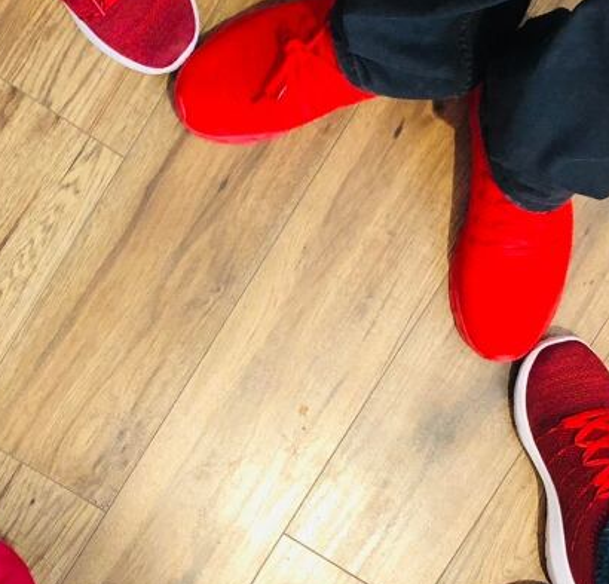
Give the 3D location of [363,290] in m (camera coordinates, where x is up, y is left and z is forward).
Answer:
(0.00, -0.06, 1.04)

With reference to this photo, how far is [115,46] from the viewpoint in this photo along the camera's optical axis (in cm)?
97

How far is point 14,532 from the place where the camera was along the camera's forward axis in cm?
100

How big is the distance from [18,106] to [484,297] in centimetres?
53

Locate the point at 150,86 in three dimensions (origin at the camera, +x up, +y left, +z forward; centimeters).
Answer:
(22, 16, 100)

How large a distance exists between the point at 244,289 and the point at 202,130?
0.57 feet

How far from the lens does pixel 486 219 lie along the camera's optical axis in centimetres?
98

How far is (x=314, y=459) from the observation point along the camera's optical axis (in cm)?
103

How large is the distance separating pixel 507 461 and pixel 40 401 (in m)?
0.52

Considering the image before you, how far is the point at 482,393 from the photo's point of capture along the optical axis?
1.06m

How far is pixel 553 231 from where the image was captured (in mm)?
994

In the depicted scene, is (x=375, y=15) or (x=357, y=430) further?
(x=357, y=430)

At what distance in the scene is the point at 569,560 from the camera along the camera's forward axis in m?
1.04

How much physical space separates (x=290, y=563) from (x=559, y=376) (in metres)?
0.36

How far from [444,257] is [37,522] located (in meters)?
0.53

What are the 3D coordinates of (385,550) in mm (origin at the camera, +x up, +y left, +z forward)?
(-287, -89, 1046)

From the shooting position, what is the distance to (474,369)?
3.47ft

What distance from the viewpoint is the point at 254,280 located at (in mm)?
1018

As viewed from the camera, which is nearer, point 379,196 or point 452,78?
point 452,78

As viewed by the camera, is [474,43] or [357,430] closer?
[474,43]

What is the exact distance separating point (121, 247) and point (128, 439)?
8.1 inches
